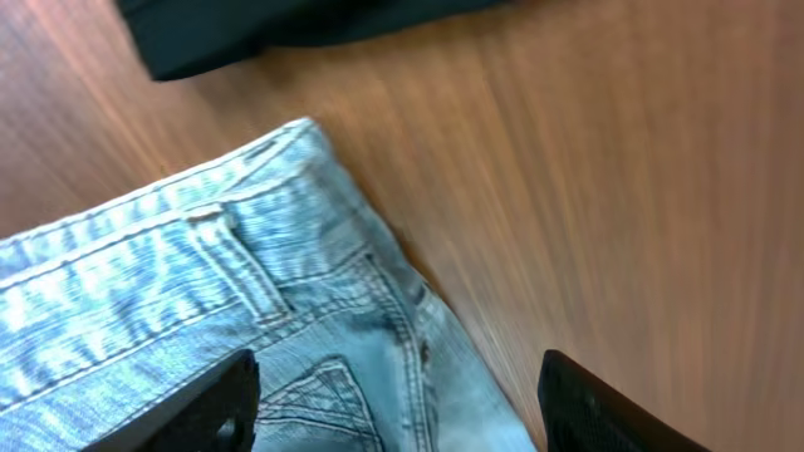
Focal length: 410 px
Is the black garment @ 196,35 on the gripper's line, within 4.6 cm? no
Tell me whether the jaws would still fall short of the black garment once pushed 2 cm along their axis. yes
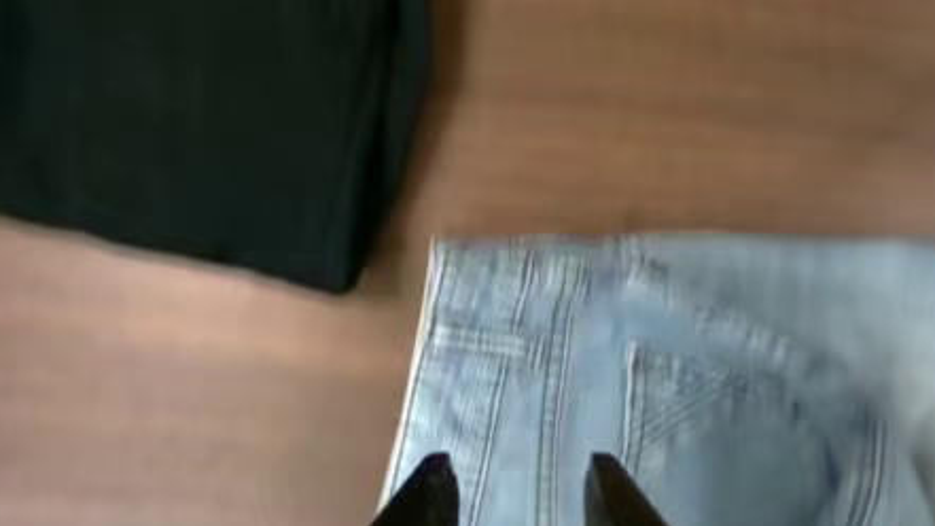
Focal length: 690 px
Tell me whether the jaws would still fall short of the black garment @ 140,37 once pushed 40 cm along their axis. no
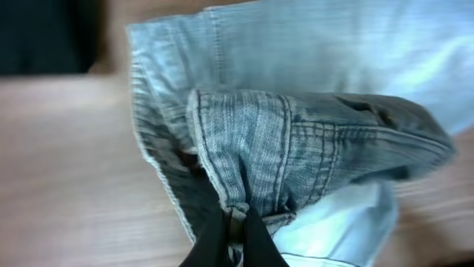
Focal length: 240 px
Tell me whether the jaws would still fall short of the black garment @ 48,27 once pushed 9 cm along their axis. yes
